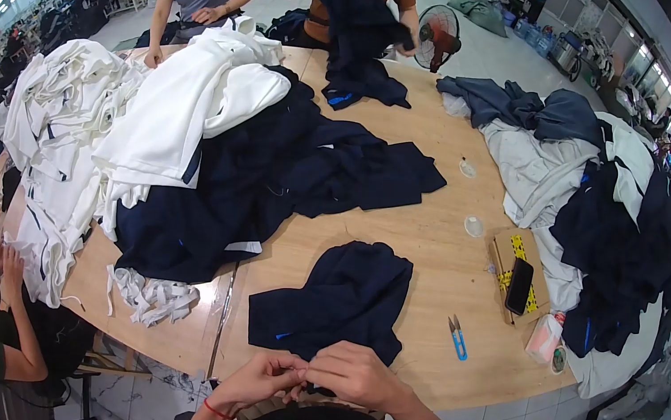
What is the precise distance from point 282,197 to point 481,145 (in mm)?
740

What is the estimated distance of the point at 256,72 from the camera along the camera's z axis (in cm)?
54.3

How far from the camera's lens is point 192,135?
0.475 meters

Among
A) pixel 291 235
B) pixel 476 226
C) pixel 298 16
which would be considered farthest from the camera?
pixel 298 16

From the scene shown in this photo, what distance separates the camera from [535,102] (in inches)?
30.88

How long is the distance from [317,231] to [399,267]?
0.218 metres

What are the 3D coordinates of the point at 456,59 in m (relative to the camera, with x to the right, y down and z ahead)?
(1.500, -1.800, 2.727)

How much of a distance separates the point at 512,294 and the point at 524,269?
8.9 centimetres

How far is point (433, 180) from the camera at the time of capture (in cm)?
75.5

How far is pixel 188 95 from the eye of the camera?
46.7 cm

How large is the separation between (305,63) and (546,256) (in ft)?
3.584

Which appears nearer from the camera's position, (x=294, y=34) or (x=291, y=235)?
(x=291, y=235)

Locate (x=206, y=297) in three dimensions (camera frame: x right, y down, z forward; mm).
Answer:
(-294, 202, 557)

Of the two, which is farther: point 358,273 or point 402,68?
point 402,68

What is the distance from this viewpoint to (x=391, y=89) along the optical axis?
88.4cm

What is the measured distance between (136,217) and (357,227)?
0.526m

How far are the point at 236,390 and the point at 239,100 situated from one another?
526 millimetres

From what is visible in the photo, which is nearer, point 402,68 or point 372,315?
point 372,315

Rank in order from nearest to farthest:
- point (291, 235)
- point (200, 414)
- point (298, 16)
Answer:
point (200, 414), point (291, 235), point (298, 16)

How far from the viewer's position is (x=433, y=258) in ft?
2.201

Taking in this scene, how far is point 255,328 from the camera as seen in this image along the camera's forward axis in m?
0.533

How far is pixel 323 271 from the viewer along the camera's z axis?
1.961 ft

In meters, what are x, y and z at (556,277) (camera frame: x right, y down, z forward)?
(0.676, 0.205, 0.611)
